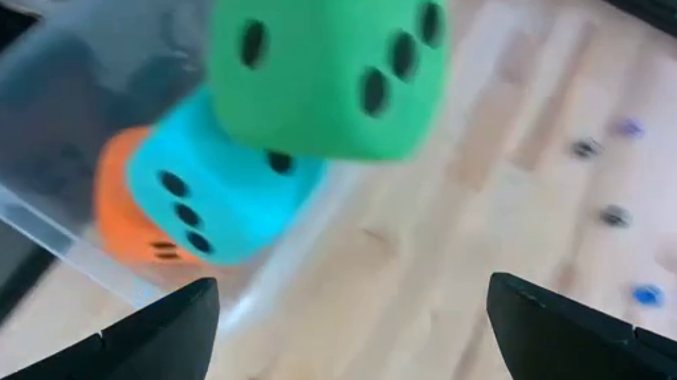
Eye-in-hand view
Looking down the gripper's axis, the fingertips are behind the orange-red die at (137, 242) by 0.181 metres.
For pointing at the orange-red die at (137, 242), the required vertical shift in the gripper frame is down.
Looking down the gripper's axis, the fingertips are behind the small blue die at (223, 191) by 0.100 metres.
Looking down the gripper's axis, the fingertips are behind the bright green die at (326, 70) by 0.054 metres.
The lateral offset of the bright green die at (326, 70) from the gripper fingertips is 0.009 metres to the left.
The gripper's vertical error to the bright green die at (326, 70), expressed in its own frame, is 0.054 metres up.
